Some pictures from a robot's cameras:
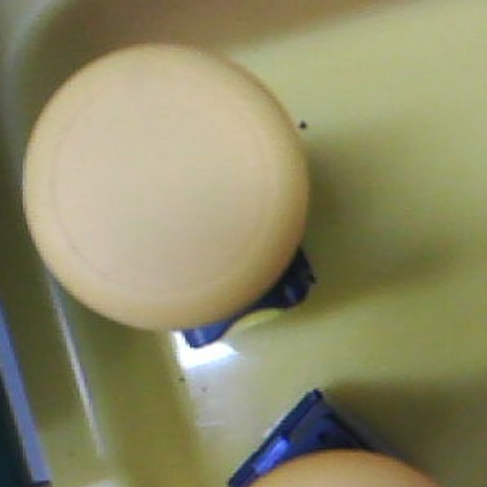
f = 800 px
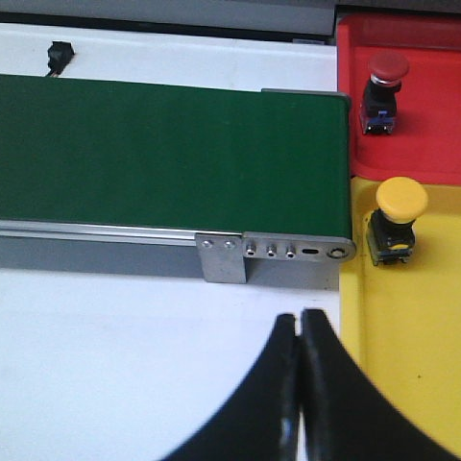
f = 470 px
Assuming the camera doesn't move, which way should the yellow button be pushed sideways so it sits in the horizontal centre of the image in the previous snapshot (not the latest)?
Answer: right
